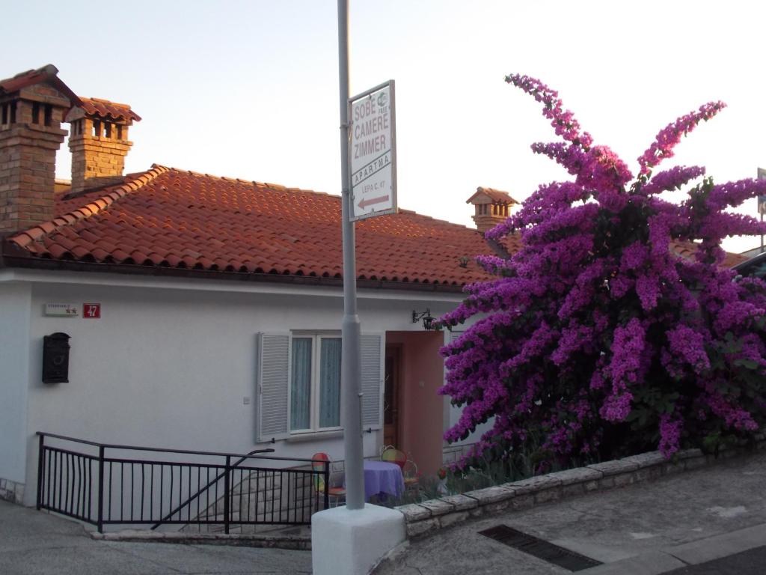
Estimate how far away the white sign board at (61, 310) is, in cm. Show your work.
Edge pixels: (43, 310), (78, 311)
Physical size ≈ 38.4 cm
Size in pixels = √((78 − 43)² + (311 − 310)²) = 35 px
Focal length ≈ 850 px
Depth = focal length × physical size / size in pixels = 850 × 38.4 / 35 = 932.6 cm
